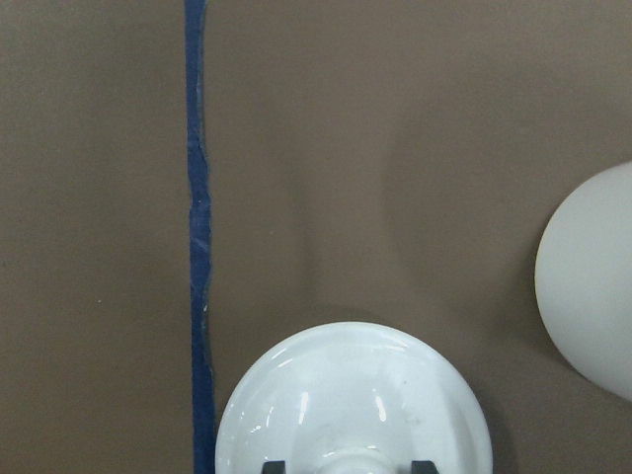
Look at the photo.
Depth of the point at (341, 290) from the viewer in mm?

~196 mm

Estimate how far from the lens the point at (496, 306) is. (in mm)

~194 mm

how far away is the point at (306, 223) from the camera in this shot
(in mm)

~197 mm

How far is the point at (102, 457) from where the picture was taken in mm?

~194 mm

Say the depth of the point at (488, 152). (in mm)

~198 mm

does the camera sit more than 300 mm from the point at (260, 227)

no

